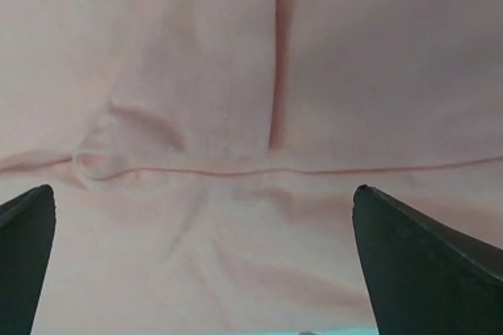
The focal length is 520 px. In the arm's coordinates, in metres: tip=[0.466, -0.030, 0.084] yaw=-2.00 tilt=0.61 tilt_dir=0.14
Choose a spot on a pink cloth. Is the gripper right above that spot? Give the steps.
Pink cloth: pixel (206, 21)
Going straight down, the gripper lands at: (262, 122)
Gap right in the image ≈ -0.023 m
Gap up in the image ≈ 0.039 m
Image right, in the arm's axes = (cos(yaw), sin(yaw)) = (cos(-2.00), sin(-2.00)) = (-0.416, -0.909)
Image up, in the arm's axes = (-sin(yaw), cos(yaw)) = (0.909, -0.416)
Move = gap right * image right + gap up * image up = -0.023 * (-0.416, -0.909) + 0.039 * (0.909, -0.416) = (0.045, 0.005) m
New position = tip + move = (0.466, -0.030) + (0.045, 0.005) = (0.511, -0.025) m
Distance to move = sqrt(0.045^2 + 0.005^2) = 0.045 m
Lined up (within 0.02 m)? 0.045 >= 0.02, so no
